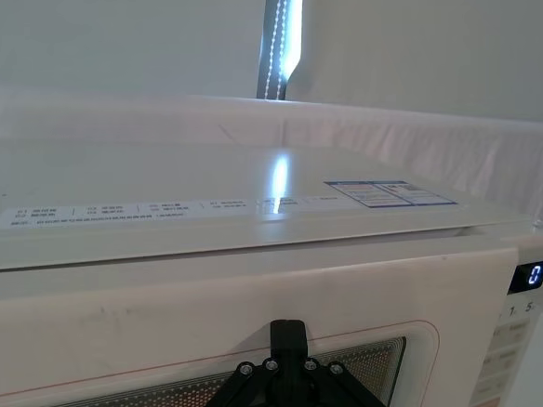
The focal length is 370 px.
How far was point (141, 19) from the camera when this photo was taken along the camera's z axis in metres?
0.61

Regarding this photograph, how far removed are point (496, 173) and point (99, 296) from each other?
0.85 meters

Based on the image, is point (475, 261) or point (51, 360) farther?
point (475, 261)

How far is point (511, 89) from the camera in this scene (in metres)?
0.97

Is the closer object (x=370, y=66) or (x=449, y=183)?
(x=449, y=183)

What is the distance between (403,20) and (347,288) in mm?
793

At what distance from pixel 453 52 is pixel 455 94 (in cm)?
9.9

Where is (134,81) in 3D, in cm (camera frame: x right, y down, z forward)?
(-24.0, -21.4, 63.6)

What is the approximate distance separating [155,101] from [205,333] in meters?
0.34

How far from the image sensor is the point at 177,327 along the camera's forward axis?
0.533 ft

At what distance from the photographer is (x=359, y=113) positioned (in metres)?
0.59

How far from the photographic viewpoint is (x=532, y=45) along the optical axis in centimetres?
94.0

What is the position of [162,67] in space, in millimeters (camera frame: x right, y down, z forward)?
(-195, -243, 648)

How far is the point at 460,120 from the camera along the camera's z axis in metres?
0.70

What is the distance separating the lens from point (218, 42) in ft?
2.22

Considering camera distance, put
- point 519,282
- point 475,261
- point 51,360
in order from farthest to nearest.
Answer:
point 519,282, point 475,261, point 51,360

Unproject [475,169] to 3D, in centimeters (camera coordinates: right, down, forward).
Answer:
(41.9, -7.0, 75.8)

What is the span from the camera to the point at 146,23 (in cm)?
61.5

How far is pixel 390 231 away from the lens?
0.715 ft

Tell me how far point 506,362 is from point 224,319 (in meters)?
0.25

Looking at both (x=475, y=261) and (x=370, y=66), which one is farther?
(x=370, y=66)

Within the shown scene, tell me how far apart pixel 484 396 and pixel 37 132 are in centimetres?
48.8

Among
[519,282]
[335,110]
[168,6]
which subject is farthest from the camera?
[168,6]
